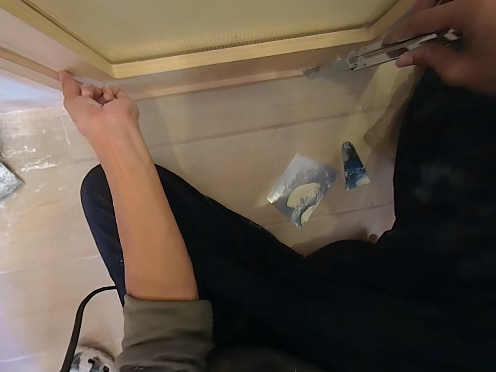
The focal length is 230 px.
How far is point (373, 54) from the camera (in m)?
0.25
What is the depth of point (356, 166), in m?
0.48
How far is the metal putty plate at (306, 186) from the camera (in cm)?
48.3
